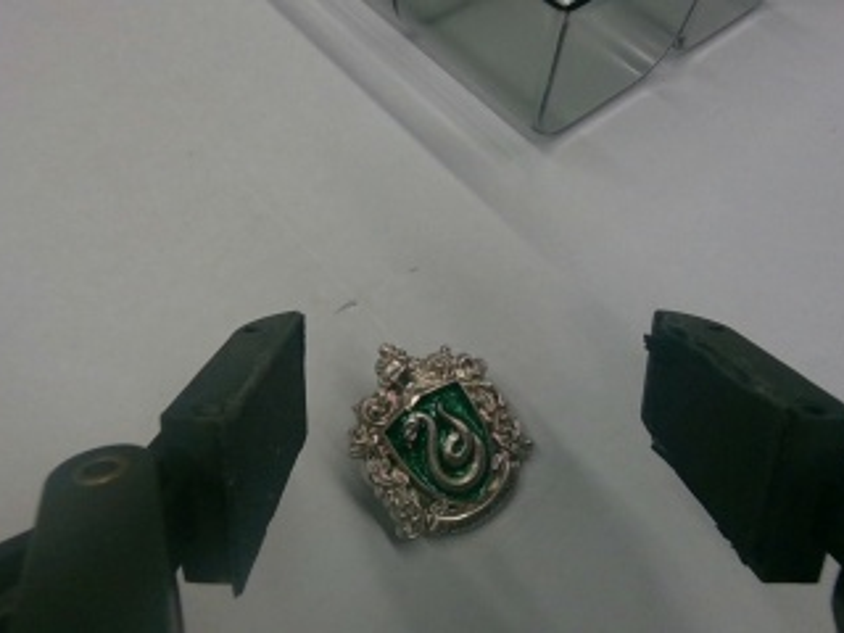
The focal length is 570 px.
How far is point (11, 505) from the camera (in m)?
0.118
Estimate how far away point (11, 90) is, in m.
0.172
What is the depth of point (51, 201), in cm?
15.4
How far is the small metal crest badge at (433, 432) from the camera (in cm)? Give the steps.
Real size ~ 3.2 cm
Endpoints: (365, 472), (499, 394)
Apparent size = sqrt((499 - 365)**2 + (472 - 394)**2) = 155 px
Distance from the camera = focal length * real size / apparent size = 570 * 3.2 / 155 = 11.8 cm
